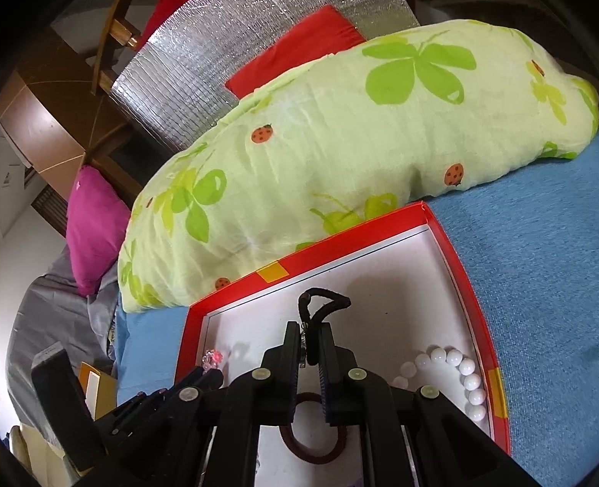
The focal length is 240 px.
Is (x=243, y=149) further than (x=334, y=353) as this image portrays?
Yes

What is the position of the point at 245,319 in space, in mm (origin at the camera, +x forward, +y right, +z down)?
(218, -53, 74)

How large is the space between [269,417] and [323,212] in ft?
0.478

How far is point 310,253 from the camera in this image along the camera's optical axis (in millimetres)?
189

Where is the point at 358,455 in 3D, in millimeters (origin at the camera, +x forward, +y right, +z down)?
(93, 34, 123)

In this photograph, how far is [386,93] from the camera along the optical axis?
0.423 ft

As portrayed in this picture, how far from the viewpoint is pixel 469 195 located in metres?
0.157

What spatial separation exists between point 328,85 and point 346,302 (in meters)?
0.159

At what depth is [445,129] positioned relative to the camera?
0.122m

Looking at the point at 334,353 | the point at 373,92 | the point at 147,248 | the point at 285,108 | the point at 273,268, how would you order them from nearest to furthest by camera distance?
the point at 334,353 → the point at 373,92 → the point at 285,108 → the point at 273,268 → the point at 147,248

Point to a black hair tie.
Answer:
(320, 303)

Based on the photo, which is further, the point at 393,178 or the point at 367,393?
the point at 393,178

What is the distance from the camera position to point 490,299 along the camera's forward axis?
108mm

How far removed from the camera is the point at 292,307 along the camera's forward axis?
0.193 meters

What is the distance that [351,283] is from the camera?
0.567 feet

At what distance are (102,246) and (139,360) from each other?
44.0 cm

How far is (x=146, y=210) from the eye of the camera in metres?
0.309
